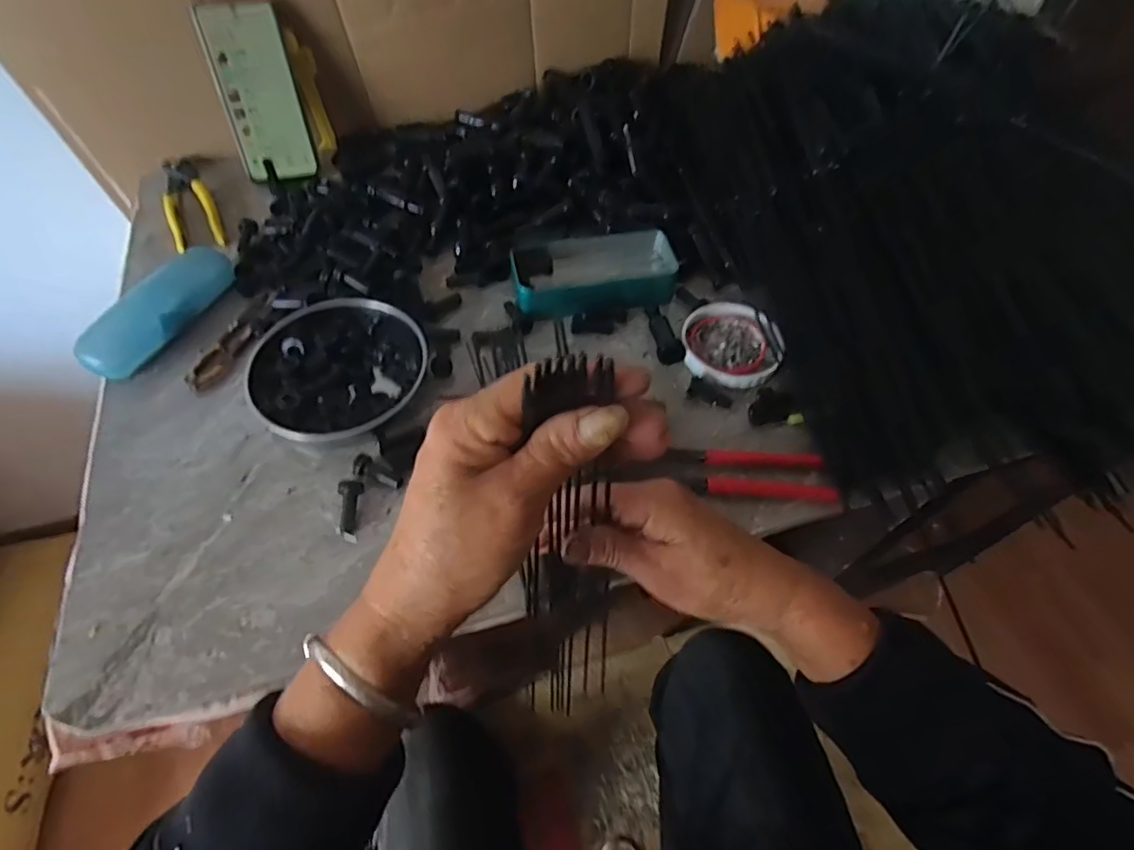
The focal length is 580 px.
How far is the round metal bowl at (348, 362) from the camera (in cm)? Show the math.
Edge pixels: (246, 370), (428, 370)
Real size parallel to the image plane: about 14.9 cm
Size in the image = 428 - 246 = 182 px
Distance = focal length * real size / size in the image = 580 * 14.9 / 182 = 47.5 cm
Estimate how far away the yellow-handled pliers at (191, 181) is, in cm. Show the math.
Edge pixels: (189, 158), (218, 247)
Real size parallel to the image plane: about 9.8 cm
Size in the image = sqrt((218 - 189)^2 + (247 - 158)^2) = 94 px
Distance = focal length * real size / size in the image = 580 * 9.8 / 94 = 60.5 cm
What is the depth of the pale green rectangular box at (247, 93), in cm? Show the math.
Edge pixels: (231, 4), (286, 180)
Real size parallel to the image plane: about 19.3 cm
Size in the image = sqrt((286 - 231)^2 + (180 - 4)^2) = 184 px
Distance = focal length * real size / size in the image = 580 * 19.3 / 184 = 60.8 cm
